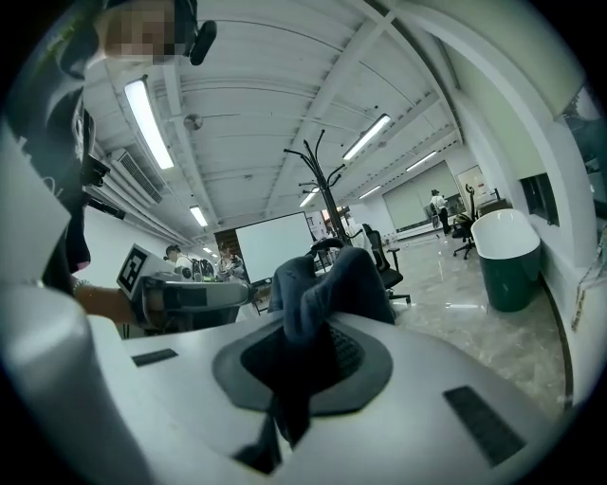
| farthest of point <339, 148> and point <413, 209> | point <413, 209> |
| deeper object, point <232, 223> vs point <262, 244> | point <232, 223> |
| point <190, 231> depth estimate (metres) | 3.96 |
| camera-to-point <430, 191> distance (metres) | 3.87 |
